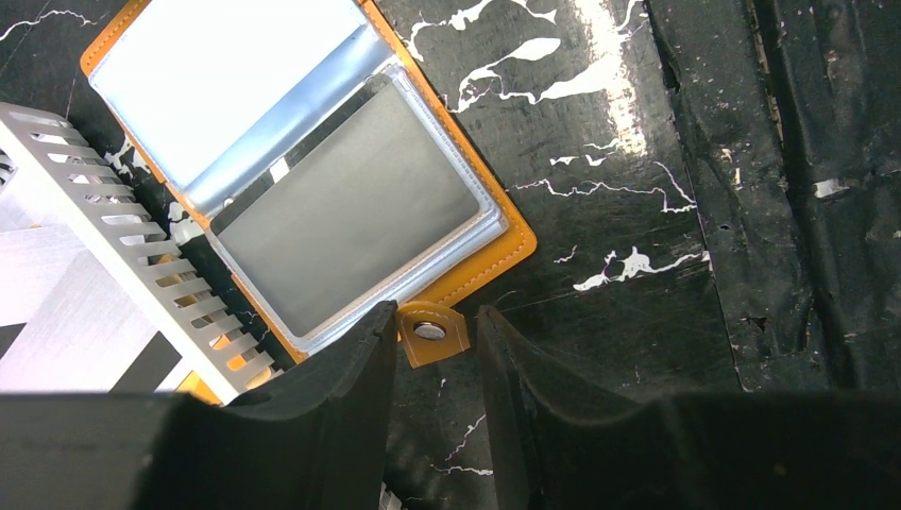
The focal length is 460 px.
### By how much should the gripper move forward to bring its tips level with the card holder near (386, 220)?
~2.7cm

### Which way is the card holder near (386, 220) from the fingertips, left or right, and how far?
left: 1.6cm

